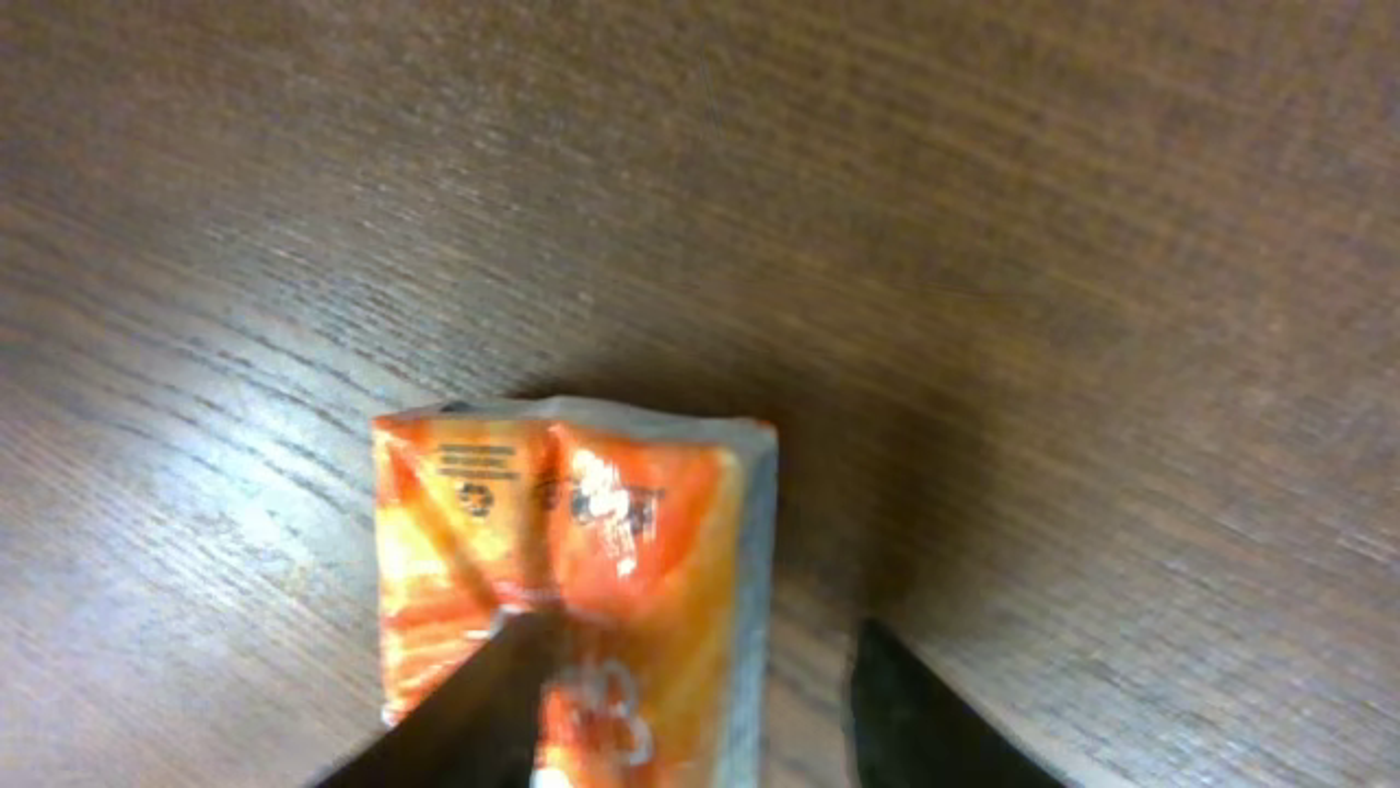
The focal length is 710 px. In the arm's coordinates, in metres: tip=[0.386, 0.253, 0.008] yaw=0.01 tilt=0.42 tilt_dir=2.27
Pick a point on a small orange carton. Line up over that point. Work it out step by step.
Small orange carton: at (582, 526)
Going straight down, the gripper lands at: (692, 652)
Offset right in the picture ≈ -0.011 m
Offset up in the picture ≈ 0.019 m
Picture right, in the arm's axes = (cos(yaw), sin(yaw)) = (cos(0.01), sin(0.01)) = (1.000, 0.010)
Picture up, in the arm's axes = (-sin(yaw), cos(yaw)) = (-0.010, 1.000)
Move = offset right × picture right + offset up × picture up = -0.011 × (1.000, 0.010) + 0.019 × (-0.010, 1.000) = (-0.011, 0.019) m
Target = tip + move = (0.386, 0.253) + (-0.011, 0.019) = (0.375, 0.272) m
Distance to move = √((-0.011)² + 0.019²) = 0.022 m
Lined up already (within 0.02 m)? 0.022 ≥ 0.02, so no
